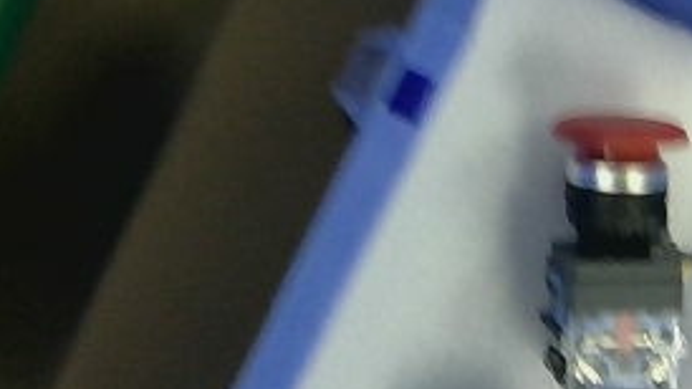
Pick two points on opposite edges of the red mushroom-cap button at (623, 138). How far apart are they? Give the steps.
Real span: about 3.6 cm
Edges: (556, 135), (682, 142)
Span in the image = sqrt((682 - 556)^2 + (142 - 135)^2) = 126 px
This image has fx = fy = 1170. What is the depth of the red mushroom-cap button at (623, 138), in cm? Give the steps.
Distance from the camera = focal length * real span / span in the image = 1170 * 3.6 / 126 = 33.4 cm
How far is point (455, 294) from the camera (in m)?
0.373
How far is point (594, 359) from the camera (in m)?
0.346
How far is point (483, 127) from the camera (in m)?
0.369
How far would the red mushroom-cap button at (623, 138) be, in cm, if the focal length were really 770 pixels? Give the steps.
Distance from the camera = focal length * real span / span in the image = 770 * 3.6 / 126 = 22.0 cm
